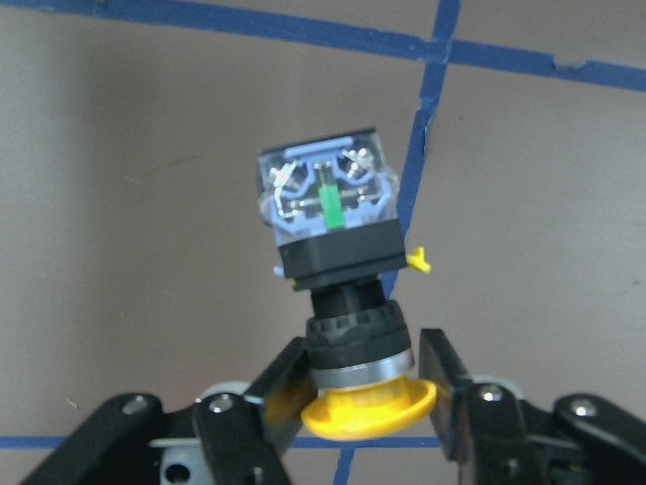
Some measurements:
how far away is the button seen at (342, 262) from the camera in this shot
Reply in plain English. It's about 11.8 cm away.
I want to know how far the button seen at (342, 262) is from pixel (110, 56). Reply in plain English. That's roughly 14.2 cm.
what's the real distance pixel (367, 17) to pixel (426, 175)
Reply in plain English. It's about 7.6 cm.
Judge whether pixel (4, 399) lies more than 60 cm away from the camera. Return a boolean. False
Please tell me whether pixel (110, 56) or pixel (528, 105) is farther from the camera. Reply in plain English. That's pixel (528, 105).
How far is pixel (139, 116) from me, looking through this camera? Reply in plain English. Depth: 20.2 cm.
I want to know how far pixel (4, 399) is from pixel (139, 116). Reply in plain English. It comes to 17.7 cm.
